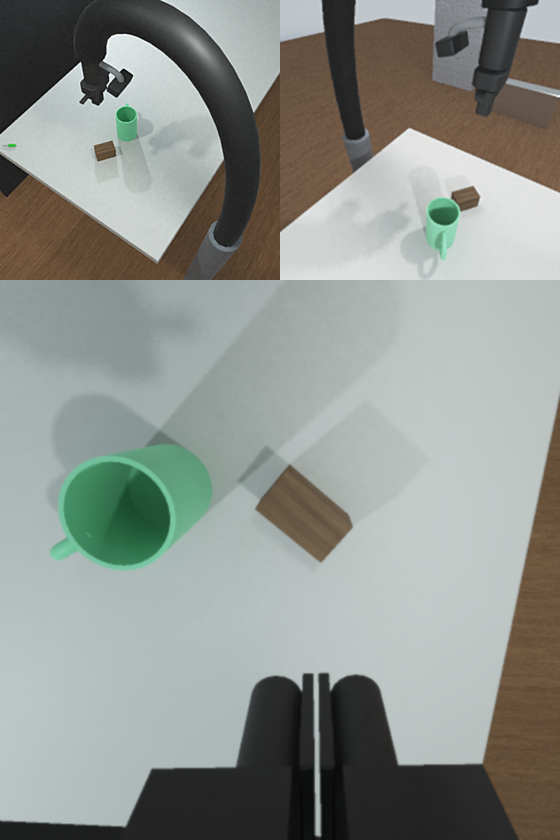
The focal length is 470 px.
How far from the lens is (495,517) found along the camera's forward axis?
35.7cm

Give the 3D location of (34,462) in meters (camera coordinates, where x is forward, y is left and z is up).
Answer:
(0.369, 0.184, 0.073)

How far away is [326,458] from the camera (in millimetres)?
353

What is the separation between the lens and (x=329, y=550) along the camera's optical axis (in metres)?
0.330

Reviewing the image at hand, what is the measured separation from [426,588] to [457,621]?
0.041m

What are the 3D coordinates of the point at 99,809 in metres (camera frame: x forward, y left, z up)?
(0.466, 0.172, -0.239)

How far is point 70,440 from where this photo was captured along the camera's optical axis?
36.2cm

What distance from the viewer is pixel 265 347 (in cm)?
33.3

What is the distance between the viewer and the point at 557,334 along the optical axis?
31.6 cm

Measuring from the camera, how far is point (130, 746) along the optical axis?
1.450 feet

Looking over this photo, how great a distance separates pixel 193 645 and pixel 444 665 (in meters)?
0.218

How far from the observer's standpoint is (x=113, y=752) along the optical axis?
1.461ft

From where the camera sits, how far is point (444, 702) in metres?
0.409

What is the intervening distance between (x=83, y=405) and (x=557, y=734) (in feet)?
4.140

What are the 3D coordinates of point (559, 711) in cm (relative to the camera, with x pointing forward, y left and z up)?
(110.6, -68.6, -37.1)

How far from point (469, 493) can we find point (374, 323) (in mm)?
143
